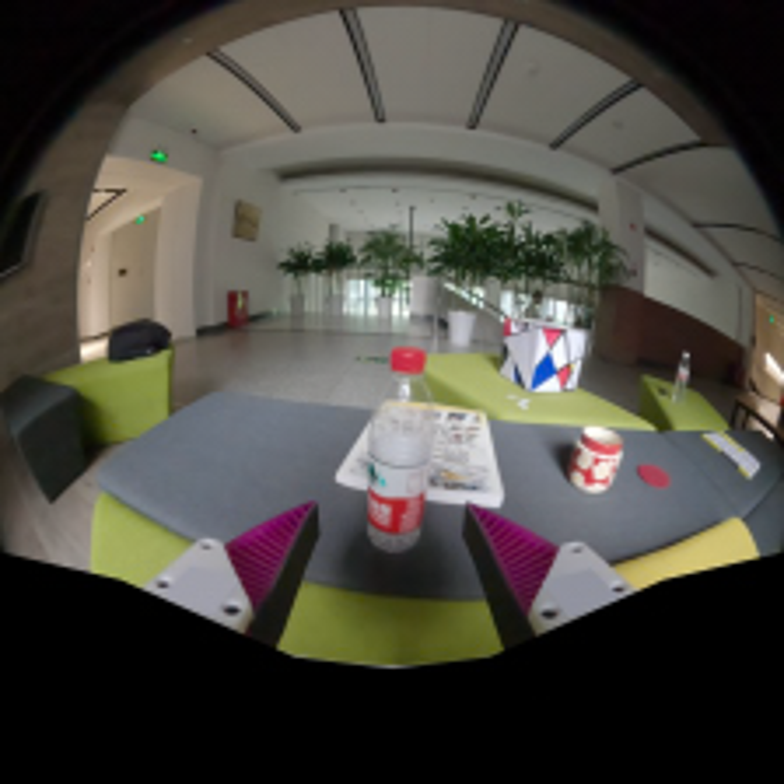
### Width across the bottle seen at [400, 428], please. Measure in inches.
2.2in or so.

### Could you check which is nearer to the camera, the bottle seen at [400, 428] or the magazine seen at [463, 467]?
The bottle is closer to the camera.

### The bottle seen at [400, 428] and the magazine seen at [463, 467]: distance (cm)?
Approximately 24.6cm.

